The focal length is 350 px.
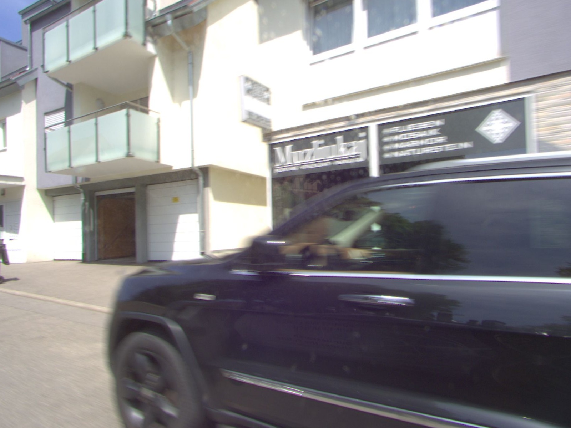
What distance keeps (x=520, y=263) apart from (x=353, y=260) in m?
1.28

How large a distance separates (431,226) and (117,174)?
1096 cm

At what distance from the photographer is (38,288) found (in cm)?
782

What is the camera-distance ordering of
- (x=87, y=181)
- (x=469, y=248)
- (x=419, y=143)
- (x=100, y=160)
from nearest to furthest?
(x=469, y=248)
(x=419, y=143)
(x=100, y=160)
(x=87, y=181)

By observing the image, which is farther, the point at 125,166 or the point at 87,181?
the point at 87,181

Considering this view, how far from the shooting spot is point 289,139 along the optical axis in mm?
6945

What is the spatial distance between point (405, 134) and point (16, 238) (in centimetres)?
1377

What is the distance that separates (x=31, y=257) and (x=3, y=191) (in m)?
2.80

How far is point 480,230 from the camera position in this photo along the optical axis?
5.38ft

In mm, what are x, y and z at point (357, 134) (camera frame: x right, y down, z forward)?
(1284, -1352, 6240)

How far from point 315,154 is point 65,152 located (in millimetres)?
7431

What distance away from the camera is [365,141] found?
20.1ft

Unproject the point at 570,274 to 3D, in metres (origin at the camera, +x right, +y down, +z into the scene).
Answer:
(2.04, 0.42, 2.44)

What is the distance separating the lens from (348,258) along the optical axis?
9.59 ft

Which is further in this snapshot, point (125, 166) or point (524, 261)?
point (125, 166)

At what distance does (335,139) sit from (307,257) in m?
4.39

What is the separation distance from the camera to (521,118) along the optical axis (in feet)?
16.0

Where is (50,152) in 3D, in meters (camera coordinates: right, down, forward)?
(-6.70, -1.68, 10.27)

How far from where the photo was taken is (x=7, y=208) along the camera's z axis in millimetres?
13729

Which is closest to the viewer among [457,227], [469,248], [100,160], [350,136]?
[457,227]

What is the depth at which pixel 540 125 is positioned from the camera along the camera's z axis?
4728 mm

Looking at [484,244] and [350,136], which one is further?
[350,136]

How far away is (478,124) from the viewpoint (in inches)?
205
